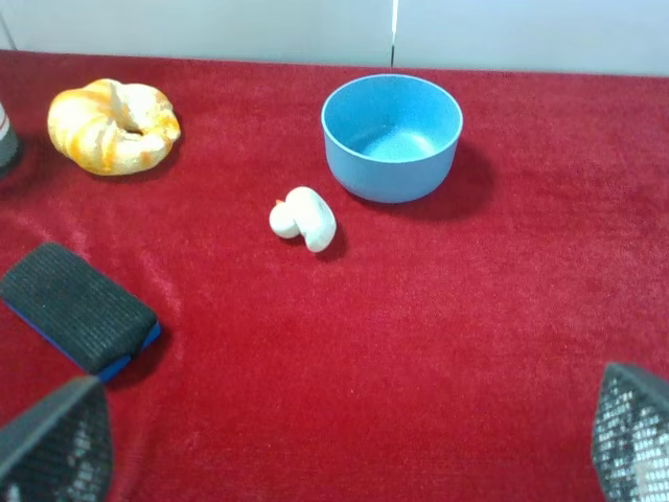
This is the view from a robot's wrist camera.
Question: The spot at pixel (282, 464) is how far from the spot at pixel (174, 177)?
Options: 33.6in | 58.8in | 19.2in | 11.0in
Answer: 11.0in

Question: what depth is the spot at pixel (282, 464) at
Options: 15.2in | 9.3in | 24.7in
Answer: 15.2in

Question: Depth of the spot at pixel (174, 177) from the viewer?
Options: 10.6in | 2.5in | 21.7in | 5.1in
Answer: 21.7in

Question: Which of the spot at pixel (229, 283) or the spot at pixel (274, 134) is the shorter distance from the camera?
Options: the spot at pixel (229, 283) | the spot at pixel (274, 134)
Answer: the spot at pixel (229, 283)

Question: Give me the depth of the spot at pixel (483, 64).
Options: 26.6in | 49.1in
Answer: 26.6in

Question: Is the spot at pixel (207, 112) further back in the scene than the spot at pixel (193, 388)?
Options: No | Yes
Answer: Yes

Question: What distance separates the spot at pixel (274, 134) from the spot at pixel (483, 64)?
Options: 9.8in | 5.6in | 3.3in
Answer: 9.8in

